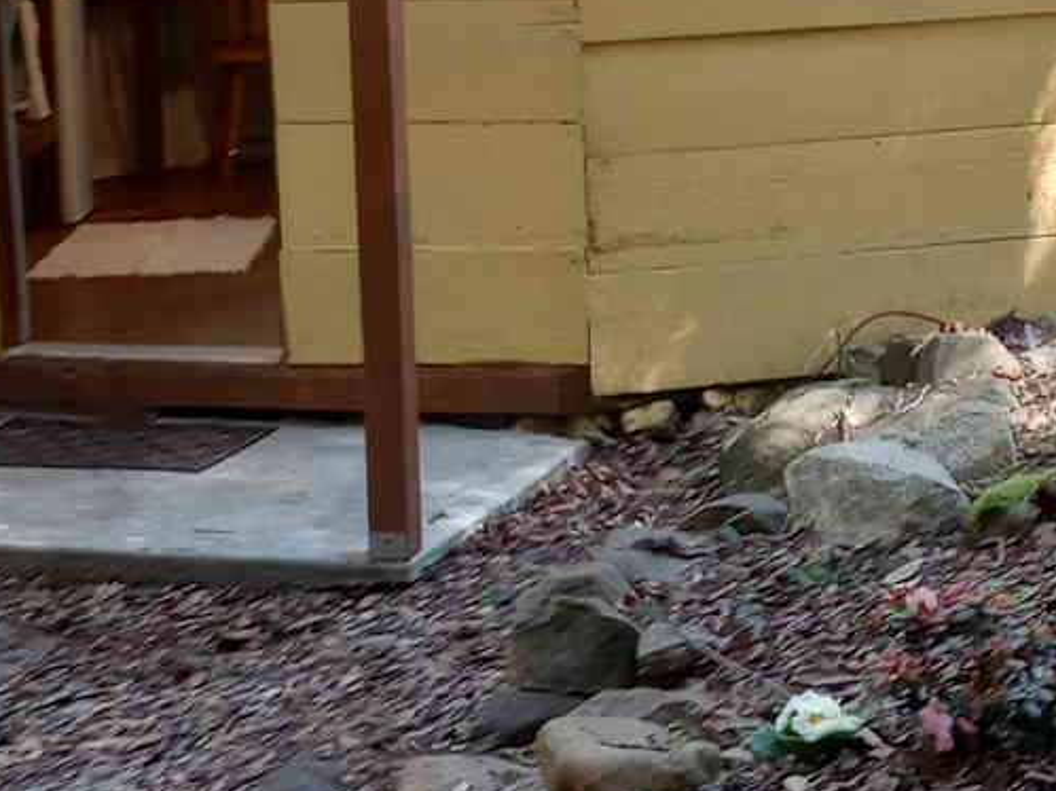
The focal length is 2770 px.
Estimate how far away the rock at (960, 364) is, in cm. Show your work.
Opposite edges: (913, 377), (1021, 368)
Real size ≈ 30.5 cm
Size in the image = √((1021 − 913)² + (377 − 368)²) = 108 px
Distance = focal length × real size ÷ size in the image = 2770 × 30.5 ÷ 108 = 782.3 cm
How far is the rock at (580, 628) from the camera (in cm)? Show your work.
Opposite edges: (506, 636), (640, 636)
Real size ≈ 26.4 cm
Size in the image = 640 − 506 = 134 px
Distance = focal length × real size ÷ size in the image = 2770 × 26.4 ÷ 134 = 545.7 cm
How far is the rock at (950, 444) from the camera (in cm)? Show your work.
Opposite edges: (876, 438), (1020, 439)
Real size ≈ 35.2 cm
Size in the image = √((1020 − 876)² + (439 − 438)²) = 144 px
Distance = focal length × real size ÷ size in the image = 2770 × 35.2 ÷ 144 = 677.1 cm
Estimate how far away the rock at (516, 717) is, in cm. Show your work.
Opposite edges: (467, 742), (579, 703)
Real size ≈ 23.1 cm
Size in the image = √((579 − 467)² + (742 − 703)²) = 119 px
Distance = focal length × real size ÷ size in the image = 2770 × 23.1 ÷ 119 = 537.7 cm
